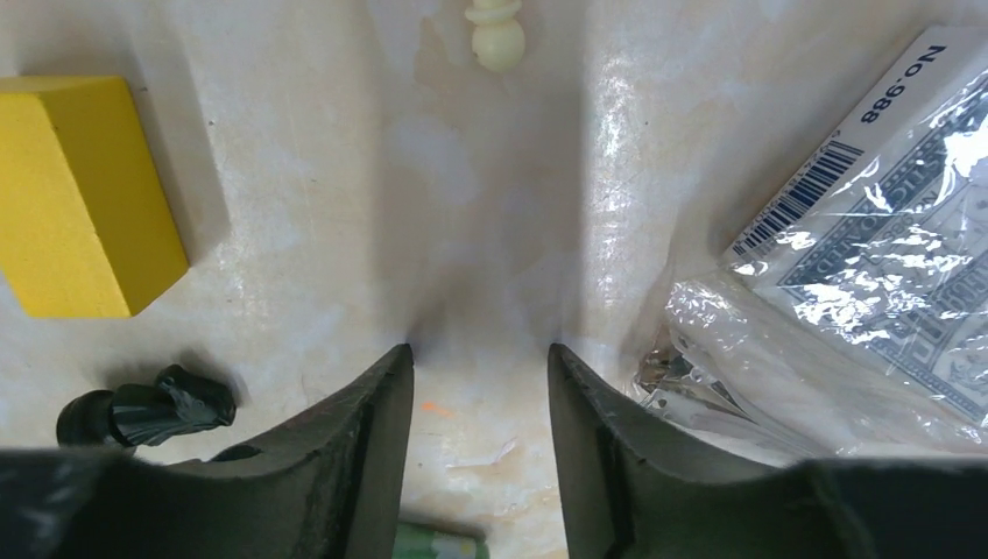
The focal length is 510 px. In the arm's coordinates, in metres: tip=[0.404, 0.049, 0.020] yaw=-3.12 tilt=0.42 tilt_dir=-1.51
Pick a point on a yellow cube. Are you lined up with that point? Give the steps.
Yellow cube: at (91, 245)
Where the gripper would land: (481, 350)
Offset right in the image: about -0.083 m
Offset up in the image: about 0.044 m
Image right, in the arm's axes = (cos(yaw), sin(yaw)) = (cos(-3.12), sin(-3.12)) = (-1.000, -0.022)
Image up, in the arm's axes = (-sin(yaw), cos(yaw)) = (0.022, -1.000)
Move = offset right * image right + offset up * image up = -0.083 * (-1.000, -0.022) + 0.044 * (0.022, -1.000) = (0.084, -0.042) m
New position = tip + move = (0.404, 0.049) + (0.084, -0.042) = (0.488, 0.007) m
Distance to move = sqrt(0.084^2 + (-0.042)^2) = 0.094 m
Lined up (within 0.02 m)? 0.094 >= 0.02, so no
